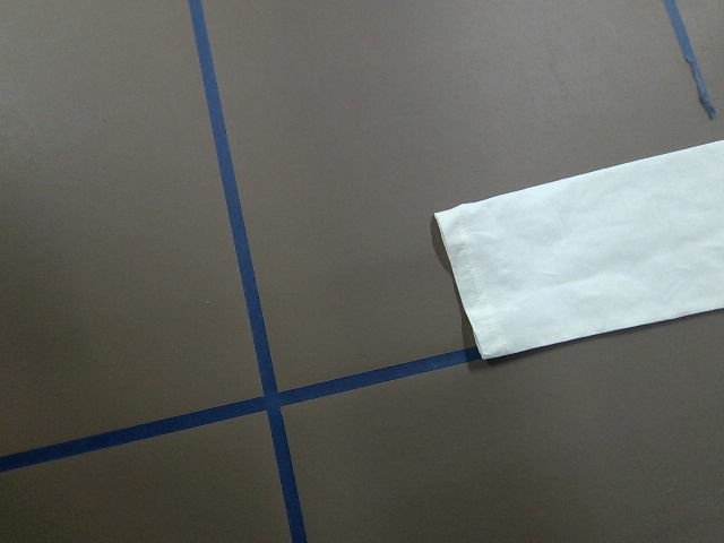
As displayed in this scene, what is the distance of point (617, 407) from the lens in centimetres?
39.4

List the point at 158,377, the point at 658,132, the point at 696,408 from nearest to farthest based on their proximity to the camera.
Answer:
the point at 158,377 < the point at 696,408 < the point at 658,132

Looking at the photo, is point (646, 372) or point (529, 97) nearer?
point (646, 372)

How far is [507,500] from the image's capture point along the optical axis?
14.79 inches

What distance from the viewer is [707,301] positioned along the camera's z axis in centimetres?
41.3

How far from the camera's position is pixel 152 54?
409mm

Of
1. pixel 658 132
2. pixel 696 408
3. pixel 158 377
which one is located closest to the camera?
pixel 158 377

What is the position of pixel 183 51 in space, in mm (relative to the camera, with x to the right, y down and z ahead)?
(-140, -175, 412)

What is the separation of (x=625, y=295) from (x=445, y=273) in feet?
0.465

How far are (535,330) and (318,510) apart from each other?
20.3cm

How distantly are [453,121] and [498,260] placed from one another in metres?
0.118

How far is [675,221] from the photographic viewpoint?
0.423 meters

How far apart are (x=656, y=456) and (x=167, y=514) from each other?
1.158 feet

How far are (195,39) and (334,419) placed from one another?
0.312m

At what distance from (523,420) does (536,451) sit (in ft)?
0.080

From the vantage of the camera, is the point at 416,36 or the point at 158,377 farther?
the point at 416,36

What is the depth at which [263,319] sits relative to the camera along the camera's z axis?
15.06 inches

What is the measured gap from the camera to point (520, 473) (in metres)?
0.380

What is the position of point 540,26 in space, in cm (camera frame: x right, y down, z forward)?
(15.0, -20.9, 44.3)

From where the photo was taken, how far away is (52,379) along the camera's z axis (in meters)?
0.363

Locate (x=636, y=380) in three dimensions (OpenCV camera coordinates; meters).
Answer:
(0.208, 0.081, 0.399)

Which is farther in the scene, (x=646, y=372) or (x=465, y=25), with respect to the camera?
(x=465, y=25)

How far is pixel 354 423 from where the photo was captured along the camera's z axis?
1.232 ft
